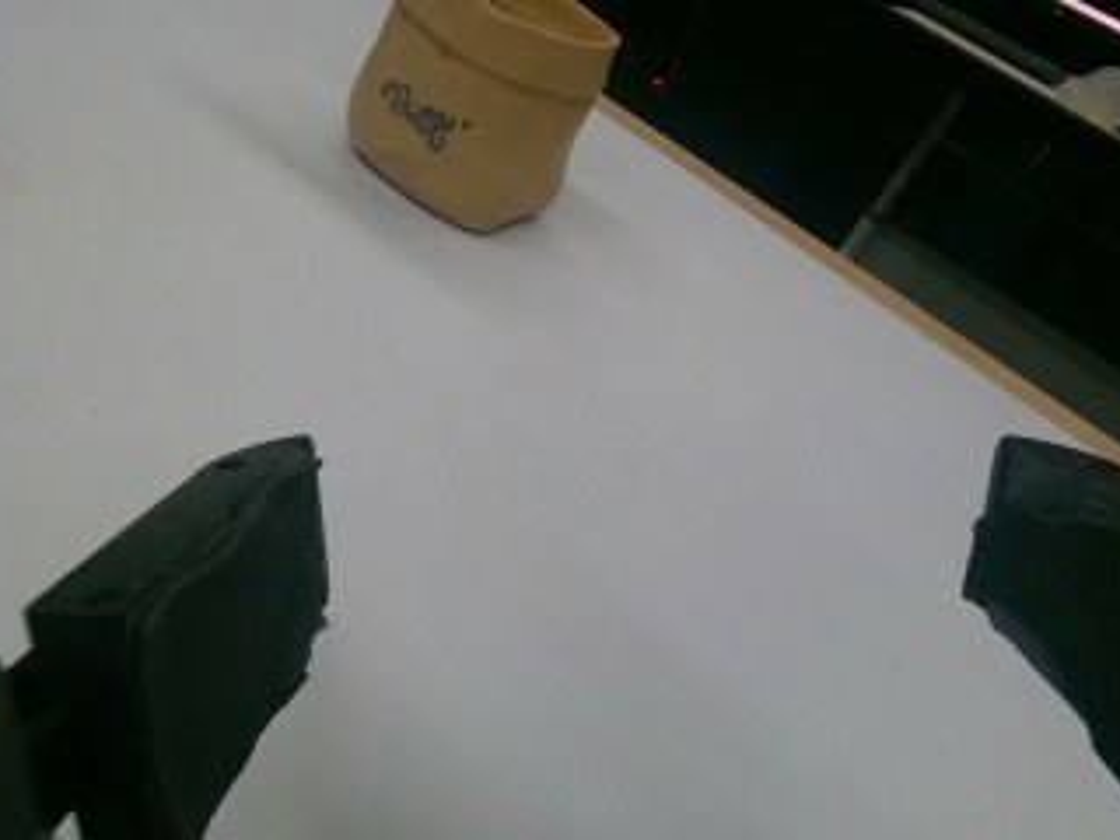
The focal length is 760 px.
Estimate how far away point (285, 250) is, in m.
0.234
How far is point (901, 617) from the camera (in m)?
0.224
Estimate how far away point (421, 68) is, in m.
0.258
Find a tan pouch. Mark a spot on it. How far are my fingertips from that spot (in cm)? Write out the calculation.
Where the fingertips would meet: pixel (646, 464), depth ~ 11.2 cm
Tan pouch: pixel (481, 78), depth ~ 25.1 cm
Forward = object depth - fingertip depth = 25.1 - 11.2 = 13.9 cm
Right of the fingertips ~ -4.4 cm
Down from the fingertips ~ -11.9 cm
Distance = sqrt(forward**2 + right**2 + down**2) = sqrt(13.9**2 + (-4.4)**2 + (-11.9)**2) = 18.8 cm
